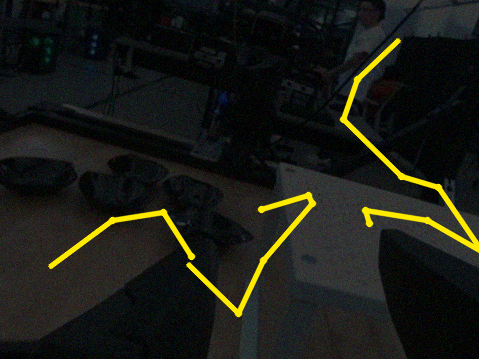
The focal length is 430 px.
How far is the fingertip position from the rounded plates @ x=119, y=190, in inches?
18
